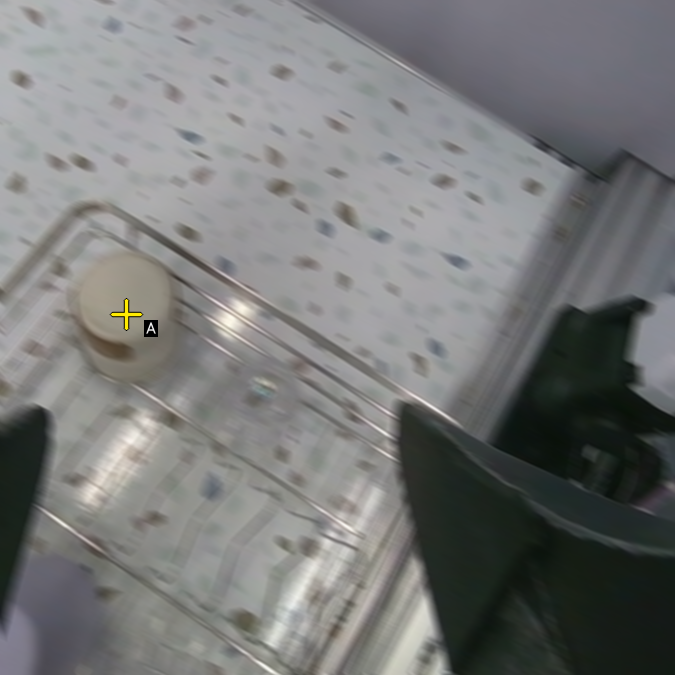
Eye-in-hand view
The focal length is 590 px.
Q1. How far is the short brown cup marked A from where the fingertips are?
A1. about 24.0 cm

